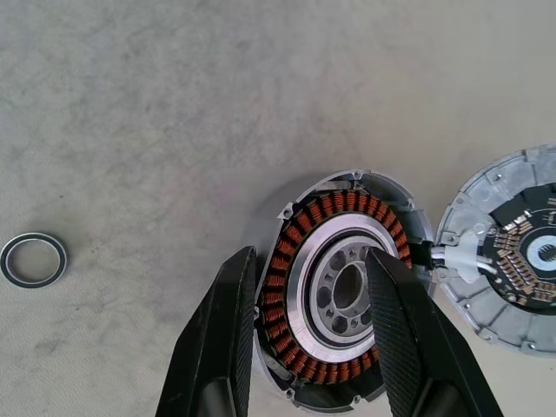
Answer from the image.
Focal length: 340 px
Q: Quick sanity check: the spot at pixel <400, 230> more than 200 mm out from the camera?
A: no
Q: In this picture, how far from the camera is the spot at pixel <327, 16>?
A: 156 mm
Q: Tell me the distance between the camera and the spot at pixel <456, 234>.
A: 133 mm
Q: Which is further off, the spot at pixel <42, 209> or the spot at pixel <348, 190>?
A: the spot at pixel <348, 190>
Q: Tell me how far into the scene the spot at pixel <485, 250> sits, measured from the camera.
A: 132 mm
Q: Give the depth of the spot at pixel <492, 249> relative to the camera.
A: 132 mm
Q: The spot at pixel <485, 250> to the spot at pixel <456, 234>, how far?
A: 12 mm
